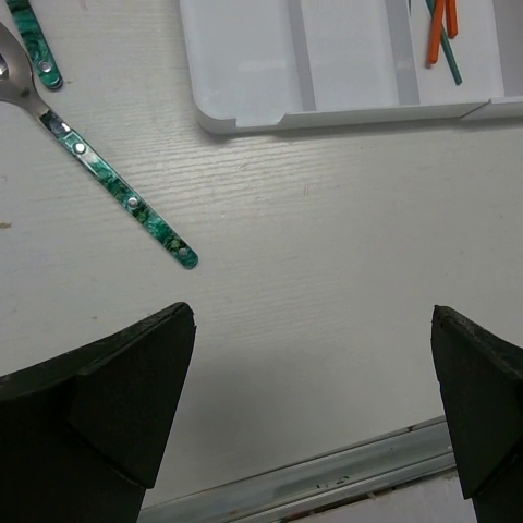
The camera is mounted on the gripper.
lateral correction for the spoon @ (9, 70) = Left 19.2 centimeters.
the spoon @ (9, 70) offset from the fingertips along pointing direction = 17.7 centimeters.
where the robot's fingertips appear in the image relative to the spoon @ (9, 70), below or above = Below.
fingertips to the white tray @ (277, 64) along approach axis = 23.0 centimeters.
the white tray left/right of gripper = Left.
